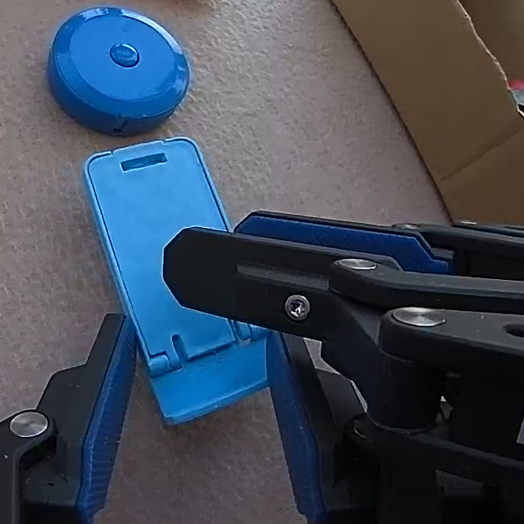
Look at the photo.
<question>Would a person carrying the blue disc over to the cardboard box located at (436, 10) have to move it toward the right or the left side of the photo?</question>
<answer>Right</answer>
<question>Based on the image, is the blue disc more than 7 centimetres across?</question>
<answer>No</answer>
